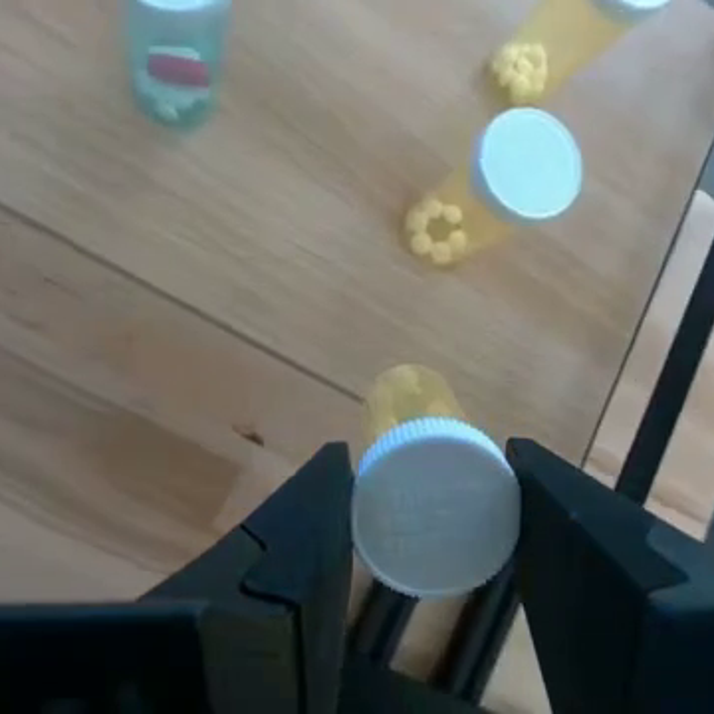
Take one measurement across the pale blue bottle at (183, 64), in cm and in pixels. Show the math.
Real size ≈ 2.5 cm
Edge pixels: (129, 64), (221, 64)
Size in pixels = 221 - 129 = 92 px
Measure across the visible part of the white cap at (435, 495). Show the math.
Real size ≈ 2.7 cm
Edge pixels: (435, 417), (435, 595)
Size in pixels = 595 - 417 = 178 px
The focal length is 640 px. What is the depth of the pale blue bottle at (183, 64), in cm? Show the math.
Distance = focal length × real size / size in pixels = 640 × 2.5 / 92 = 17.4 cm
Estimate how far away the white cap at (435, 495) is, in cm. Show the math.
Distance = focal length × real size / size in pixels = 640 × 2.7 / 178 = 9.7 cm
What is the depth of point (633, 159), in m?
0.230
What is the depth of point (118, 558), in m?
0.309
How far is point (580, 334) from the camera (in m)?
0.219
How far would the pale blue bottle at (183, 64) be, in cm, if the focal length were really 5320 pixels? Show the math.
Distance = focal length × real size / size in pixels = 5320 × 2.5 / 92 = 144.6 cm
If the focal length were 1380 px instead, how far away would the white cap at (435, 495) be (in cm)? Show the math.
Distance = focal length × real size / size in pixels = 1380 × 2.7 / 178 = 20.9 cm
